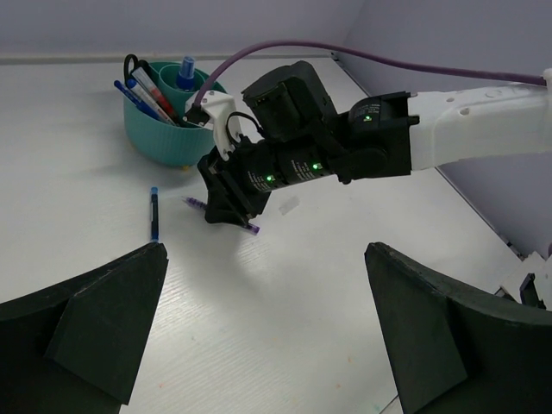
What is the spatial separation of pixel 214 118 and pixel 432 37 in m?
0.661

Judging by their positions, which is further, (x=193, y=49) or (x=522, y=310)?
(x=193, y=49)

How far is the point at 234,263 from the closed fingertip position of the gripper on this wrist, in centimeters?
31.8

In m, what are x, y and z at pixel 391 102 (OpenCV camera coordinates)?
(0.110, -0.107, 0.327)

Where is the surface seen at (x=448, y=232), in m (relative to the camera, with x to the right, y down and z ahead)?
(0.340, 0.041, 0.672)

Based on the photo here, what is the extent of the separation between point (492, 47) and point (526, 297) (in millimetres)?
514

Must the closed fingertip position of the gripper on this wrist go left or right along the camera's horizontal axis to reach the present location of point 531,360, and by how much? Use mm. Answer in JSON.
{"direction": "right", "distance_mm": 47}

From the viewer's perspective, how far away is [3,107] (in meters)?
0.466

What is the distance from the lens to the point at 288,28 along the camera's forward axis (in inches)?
32.11

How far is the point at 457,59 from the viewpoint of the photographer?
74.5cm

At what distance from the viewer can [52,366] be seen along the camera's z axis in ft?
0.250

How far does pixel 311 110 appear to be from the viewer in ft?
1.026

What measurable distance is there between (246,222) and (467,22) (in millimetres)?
664

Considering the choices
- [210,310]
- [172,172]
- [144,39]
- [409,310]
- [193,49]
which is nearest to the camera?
[409,310]

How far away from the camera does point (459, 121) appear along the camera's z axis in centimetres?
28.6

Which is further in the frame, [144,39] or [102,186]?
[144,39]

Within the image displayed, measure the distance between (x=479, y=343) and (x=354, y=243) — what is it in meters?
0.502

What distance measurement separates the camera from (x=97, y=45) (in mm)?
605

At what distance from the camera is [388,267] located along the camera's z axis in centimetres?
12.3

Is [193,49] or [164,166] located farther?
[193,49]

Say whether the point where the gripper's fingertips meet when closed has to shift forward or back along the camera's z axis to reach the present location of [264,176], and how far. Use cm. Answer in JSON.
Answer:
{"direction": "forward", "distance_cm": 23.1}

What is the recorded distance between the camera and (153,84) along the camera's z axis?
43.0 cm

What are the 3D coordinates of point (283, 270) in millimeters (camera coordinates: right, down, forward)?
(7, 83, 481)

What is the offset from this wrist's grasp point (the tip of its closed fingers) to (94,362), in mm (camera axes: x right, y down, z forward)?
(-45, 26, -57)

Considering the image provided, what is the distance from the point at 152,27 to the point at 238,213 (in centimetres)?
44.7

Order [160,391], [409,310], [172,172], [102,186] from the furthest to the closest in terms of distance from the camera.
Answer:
[172,172] > [102,186] > [160,391] > [409,310]

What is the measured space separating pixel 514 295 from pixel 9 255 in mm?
791
